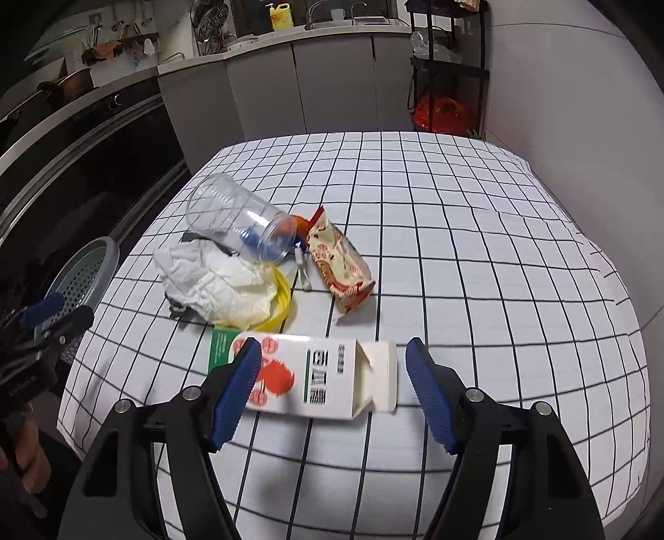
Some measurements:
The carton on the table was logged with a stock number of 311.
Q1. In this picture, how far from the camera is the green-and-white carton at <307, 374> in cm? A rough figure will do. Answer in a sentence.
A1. In this image, the depth of the green-and-white carton at <307, 374> is roughly 15cm.

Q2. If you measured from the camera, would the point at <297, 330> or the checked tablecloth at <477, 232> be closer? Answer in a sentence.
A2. Measured from the camera, the closer of the point at <297, 330> and the checked tablecloth at <477, 232> is the point at <297, 330>.

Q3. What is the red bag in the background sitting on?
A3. A black shelf rack

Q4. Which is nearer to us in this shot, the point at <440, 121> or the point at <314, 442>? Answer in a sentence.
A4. In the comparison between the point at <440, 121> and the point at <314, 442>, the closer to the camera is the point at <314, 442>.

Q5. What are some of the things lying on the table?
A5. A carton, a clear cup, crumpled white tissue and a wrapper

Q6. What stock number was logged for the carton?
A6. The carton's stock number is 311.

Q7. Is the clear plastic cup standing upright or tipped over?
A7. The clear cup is tipped over on its side.

